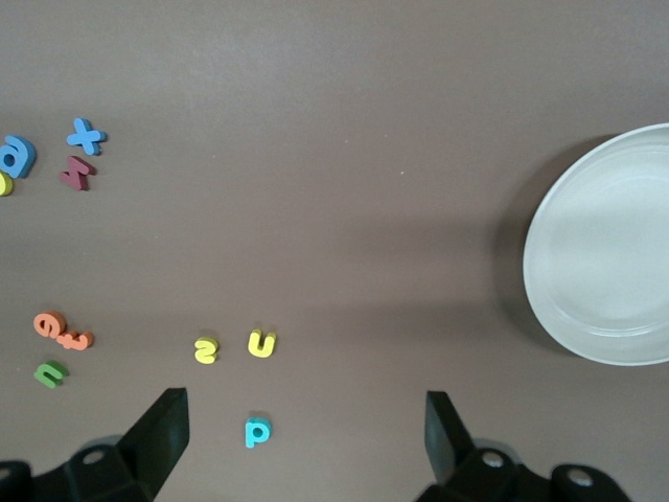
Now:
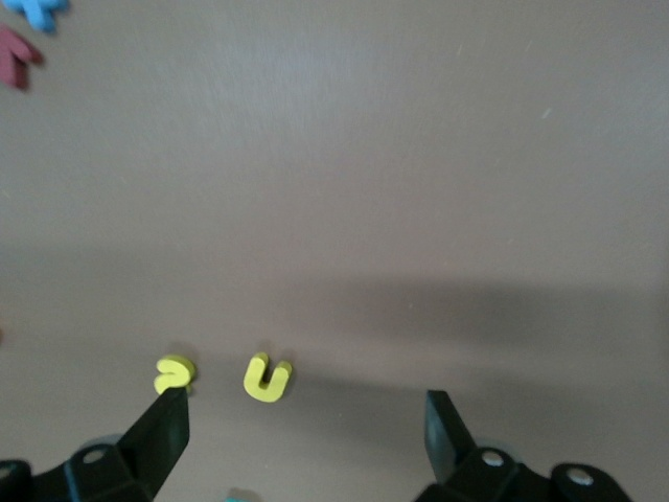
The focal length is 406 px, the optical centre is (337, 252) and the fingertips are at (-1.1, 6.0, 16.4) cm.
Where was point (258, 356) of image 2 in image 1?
[255, 331]
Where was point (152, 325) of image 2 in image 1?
[187, 320]
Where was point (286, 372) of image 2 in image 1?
[273, 338]
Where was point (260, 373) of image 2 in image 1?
[257, 341]
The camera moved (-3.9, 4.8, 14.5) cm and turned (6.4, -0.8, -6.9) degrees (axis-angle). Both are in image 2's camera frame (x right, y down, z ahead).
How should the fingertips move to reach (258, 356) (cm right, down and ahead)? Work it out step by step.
Same point in image 1: (255, 331)
Lens distortion: small
Corrected for the turn = (255, 331) rotated by (-6.4, 0.8, 6.9) degrees = (247, 368)
Disparity in y = 368 - 356 = 12 px
Pixels from centre = 368 - 252 = 116 px
Depth = (focal length × move down - pixels from centre × move ahead) / disparity = (406 × 4.8 - 116 × 14.5) / 12 = (1948.8 - 1682) / 12 = 266.8 / 12 = 22.2 cm
Right of the camera = (x - centre x) × depth / focal length = (258 - 337) × 22.2 / 406 = -4.3 cm
Down from the camera = (y - centre y) × depth / focal length = (356 - 252) × 22.2 / 406 = 5.7 cm
Offset = (right, down, depth) - fingertips = (-4.3, 5.7, 22.2) - (-1.1, 6.0, 16.4) = (-3.2, -0.3, 5.8) cm
If I closed now, would that point be between the fingertips? no
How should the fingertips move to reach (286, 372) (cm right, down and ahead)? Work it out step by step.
Same point in image 1: (273, 338)
Lens distortion: small
Corrected for the turn = (273, 338) rotated by (-6.4, 0.8, 6.9) degrees = (264, 378)
Disparity in x = 264 - 286 = -22 px
Pixels from centre = 264 - 337 = -73 px
Depth = (focal length × move right - pixels from centre × move ahead) / disparity = (406 × (-3.9) - (-73) × 14.5) / (-22) = (-1583.4 - (-1058.5)) / (-22) = -524.9 / (-22) = 23.9 cm
Right of the camera = (x - centre x) × depth / focal length = (286 - 337) × 23.9 / 406 = -3.0 cm
Down from the camera = (y - centre y) × depth / focal length = (372 - 252) × 23.9 / 406 = 7.1 cm
Offset = (right, down, depth) - fingertips = (-3.0, 7.1, 23.9) - (-1.1, 6.0, 16.4) = (-1.9, 1.1, 7.5) cm
If I closed now, would that point be between the fingertips? no
